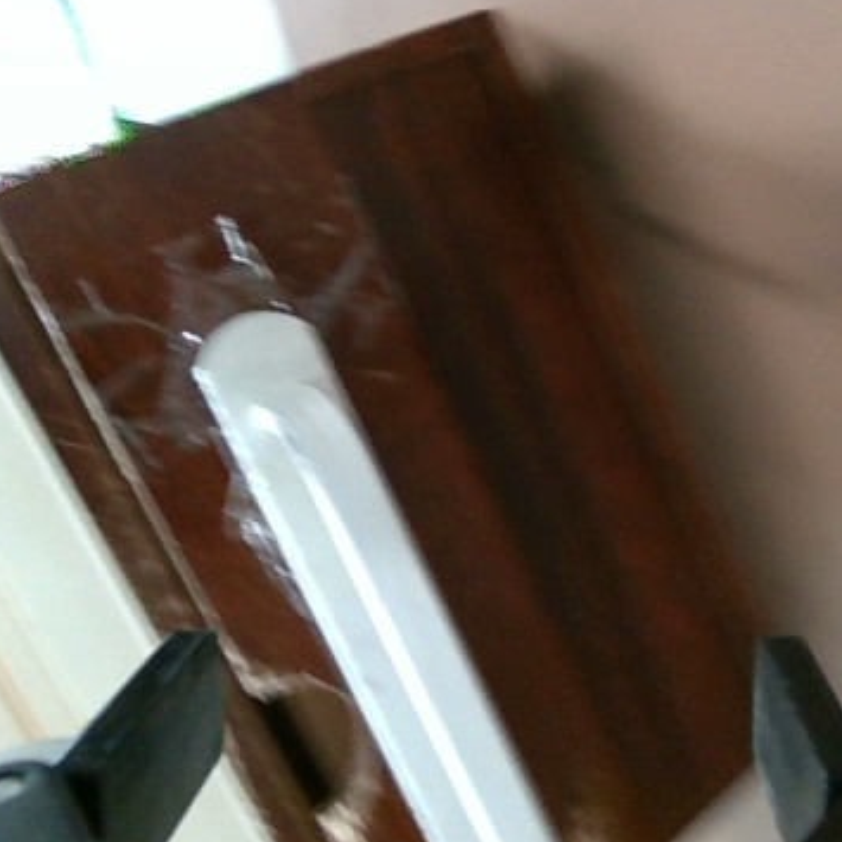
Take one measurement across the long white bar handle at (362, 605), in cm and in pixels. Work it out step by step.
Actual size ≈ 4.0 cm
Edges: (318, 627), (430, 574)
Size in pixels = sqrt((430 - 318)^2 + (627 - 574)^2) = 124 px
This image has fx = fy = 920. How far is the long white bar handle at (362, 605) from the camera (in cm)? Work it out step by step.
Depth = focal length * actual size / size in pixels = 920 * 4.0 / 124 = 29.7 cm
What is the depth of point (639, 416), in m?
0.404
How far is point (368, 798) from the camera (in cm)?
32.8
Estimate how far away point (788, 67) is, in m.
0.258
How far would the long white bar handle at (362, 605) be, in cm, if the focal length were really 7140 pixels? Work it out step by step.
Depth = focal length * actual size / size in pixels = 7140 * 4.0 / 124 = 230.3 cm
